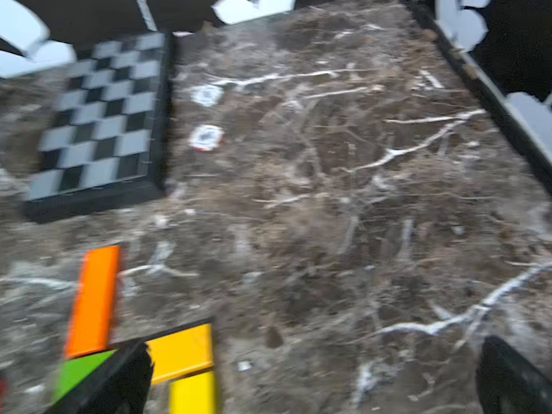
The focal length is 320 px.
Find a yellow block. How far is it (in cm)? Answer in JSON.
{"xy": [192, 397], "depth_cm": 24.7}
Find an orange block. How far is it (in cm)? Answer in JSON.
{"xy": [90, 323], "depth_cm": 27.3}
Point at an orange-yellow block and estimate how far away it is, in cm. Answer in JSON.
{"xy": [179, 351], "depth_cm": 25.6}
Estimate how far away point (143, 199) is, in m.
0.35
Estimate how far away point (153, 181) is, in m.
0.34
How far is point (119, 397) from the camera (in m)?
0.08
